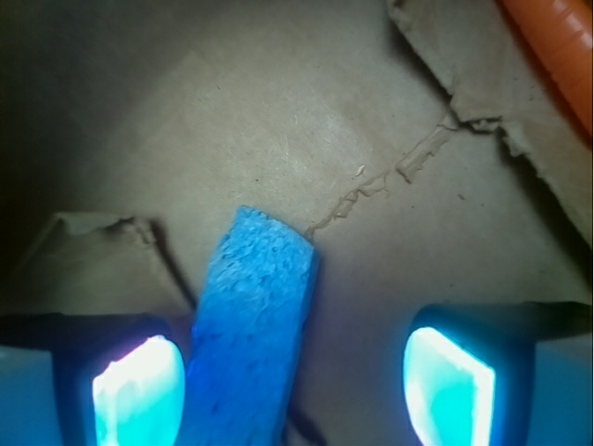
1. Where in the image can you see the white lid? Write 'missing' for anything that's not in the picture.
missing
